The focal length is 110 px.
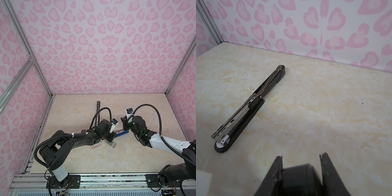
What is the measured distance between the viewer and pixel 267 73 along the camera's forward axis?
1.367ft

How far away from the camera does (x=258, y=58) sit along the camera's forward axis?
0.490 meters

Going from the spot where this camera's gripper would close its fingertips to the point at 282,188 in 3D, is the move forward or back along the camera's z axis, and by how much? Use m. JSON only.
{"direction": "back", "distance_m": 0.023}

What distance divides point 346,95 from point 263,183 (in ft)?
1.021

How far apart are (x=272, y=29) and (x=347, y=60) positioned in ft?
1.125

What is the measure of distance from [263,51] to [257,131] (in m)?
0.377

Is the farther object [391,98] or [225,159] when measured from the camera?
[391,98]

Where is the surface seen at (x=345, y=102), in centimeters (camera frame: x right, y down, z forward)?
(14.5, 1.2, 30.2)

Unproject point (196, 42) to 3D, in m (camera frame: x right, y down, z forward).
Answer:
(-0.499, -0.264, 0.594)

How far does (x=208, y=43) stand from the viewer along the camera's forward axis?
2.093 ft

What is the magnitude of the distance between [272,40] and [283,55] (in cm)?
10.4

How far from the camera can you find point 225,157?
245mm

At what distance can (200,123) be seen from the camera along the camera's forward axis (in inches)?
12.14

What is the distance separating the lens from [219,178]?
22.2 centimetres

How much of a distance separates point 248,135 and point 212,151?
3.19 inches

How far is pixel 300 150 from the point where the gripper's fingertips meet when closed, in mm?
153

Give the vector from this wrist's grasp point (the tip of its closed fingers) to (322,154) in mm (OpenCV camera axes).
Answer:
(55, 59, 131)

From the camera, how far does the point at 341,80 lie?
35.8 cm

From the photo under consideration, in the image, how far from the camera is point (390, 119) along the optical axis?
0.845 feet

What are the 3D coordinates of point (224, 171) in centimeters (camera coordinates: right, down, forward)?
(-13.9, 13.9, 22.8)

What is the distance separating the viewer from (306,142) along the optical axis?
0.803 ft

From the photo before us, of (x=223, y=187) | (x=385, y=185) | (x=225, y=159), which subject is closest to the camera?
(x=385, y=185)

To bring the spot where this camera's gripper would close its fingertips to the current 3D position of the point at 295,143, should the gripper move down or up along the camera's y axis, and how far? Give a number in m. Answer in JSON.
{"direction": "down", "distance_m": 0.046}

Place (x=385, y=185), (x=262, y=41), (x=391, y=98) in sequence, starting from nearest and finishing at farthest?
(x=385, y=185) < (x=391, y=98) < (x=262, y=41)

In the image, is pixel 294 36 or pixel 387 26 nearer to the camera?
pixel 387 26

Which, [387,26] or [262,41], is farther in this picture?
[262,41]

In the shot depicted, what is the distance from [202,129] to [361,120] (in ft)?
1.329
